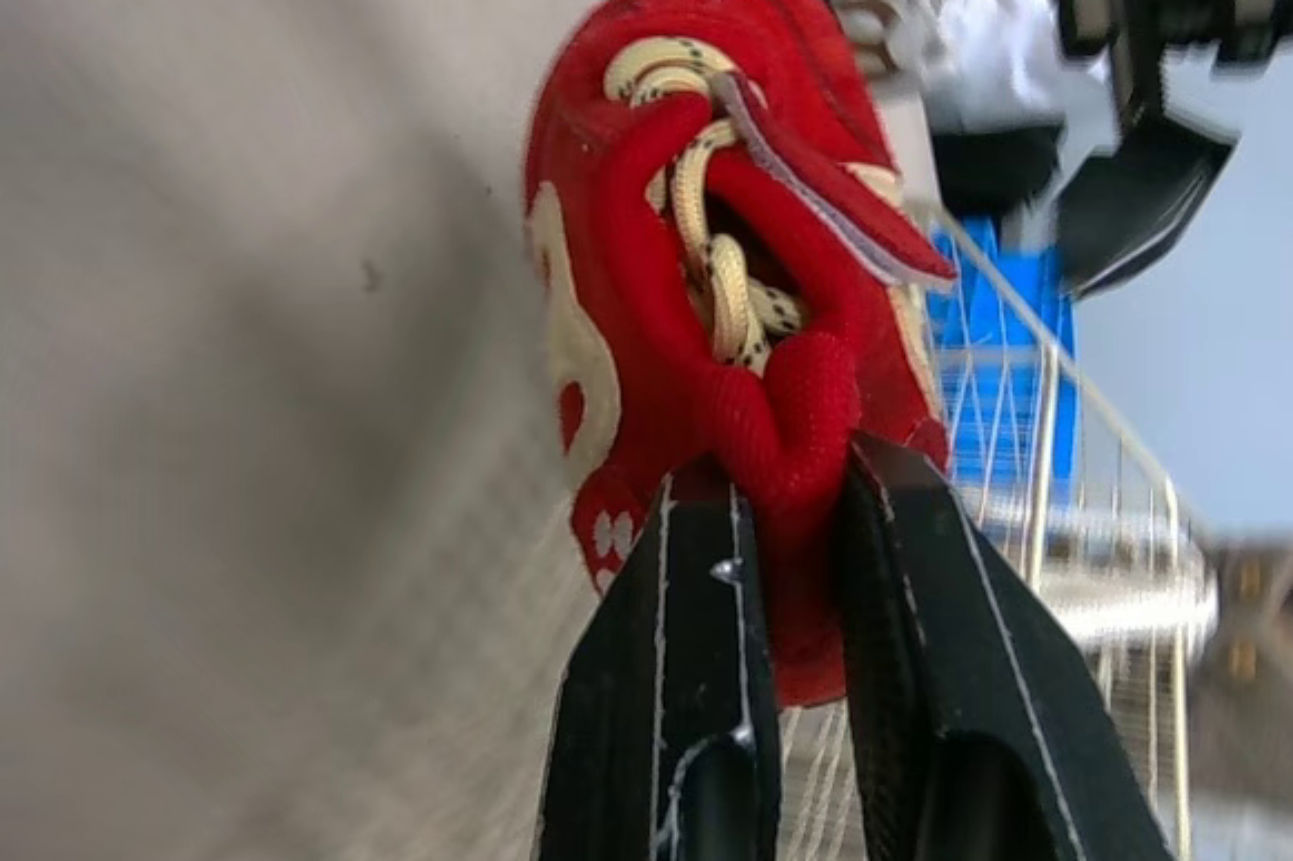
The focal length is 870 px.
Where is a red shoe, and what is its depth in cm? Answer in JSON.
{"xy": [728, 254], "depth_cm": 10.8}
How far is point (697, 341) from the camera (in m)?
0.106
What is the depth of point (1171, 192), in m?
0.203
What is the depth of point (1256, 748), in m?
0.252
